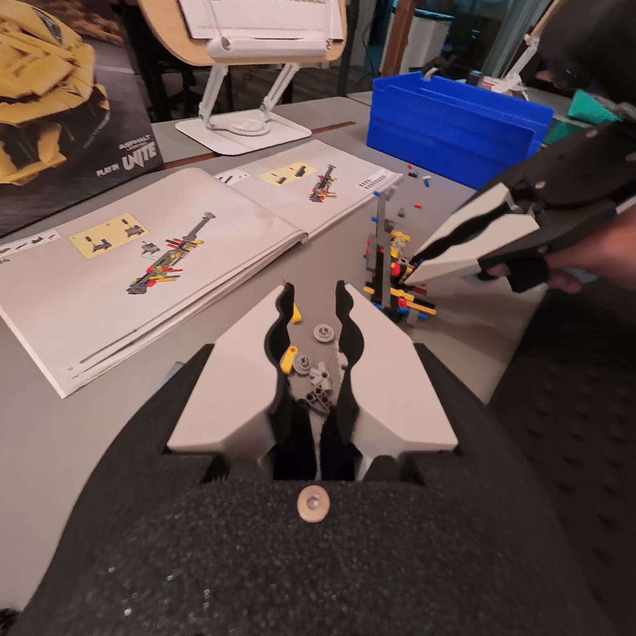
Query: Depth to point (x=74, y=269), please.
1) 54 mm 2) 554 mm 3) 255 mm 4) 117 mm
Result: 3)
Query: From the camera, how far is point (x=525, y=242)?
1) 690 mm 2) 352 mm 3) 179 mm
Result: 3)
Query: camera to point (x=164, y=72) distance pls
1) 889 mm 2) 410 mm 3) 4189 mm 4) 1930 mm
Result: 4)
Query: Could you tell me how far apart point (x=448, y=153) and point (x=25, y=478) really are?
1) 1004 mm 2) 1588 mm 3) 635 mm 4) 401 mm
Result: 3)
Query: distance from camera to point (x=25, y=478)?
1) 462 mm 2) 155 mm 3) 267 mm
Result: 2)
